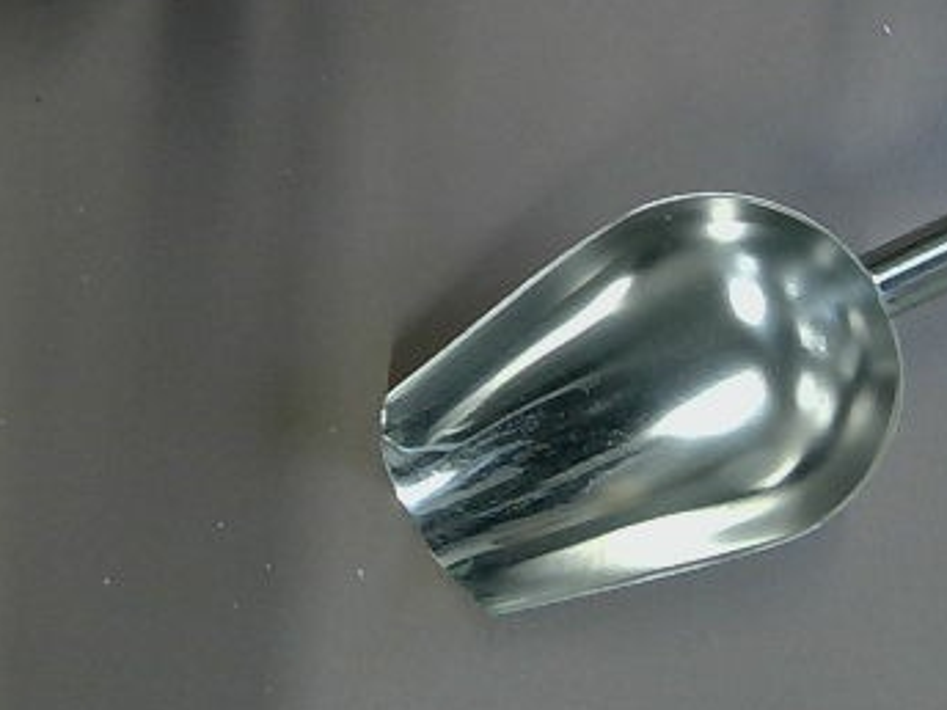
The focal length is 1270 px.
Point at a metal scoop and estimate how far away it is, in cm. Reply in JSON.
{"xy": [675, 400], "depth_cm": 35.1}
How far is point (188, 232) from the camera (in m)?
0.379
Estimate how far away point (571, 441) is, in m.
0.355
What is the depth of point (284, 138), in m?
0.379
